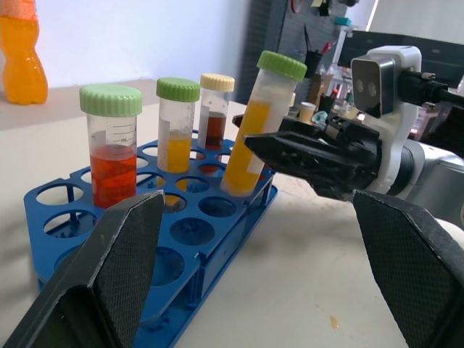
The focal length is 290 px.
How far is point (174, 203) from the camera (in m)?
0.217
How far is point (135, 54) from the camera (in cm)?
75.5
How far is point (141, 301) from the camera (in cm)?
7.7
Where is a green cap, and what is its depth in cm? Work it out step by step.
Position in the image: (110, 101)
Endpoints: (80, 100), (141, 100)
Size in pixels = 141 - 80 = 61 px
Actual size ≈ 3.3 cm
Distance from the camera = focal length · actual size / size in pixels = 290 · 3.3 / 61 = 15.7 cm
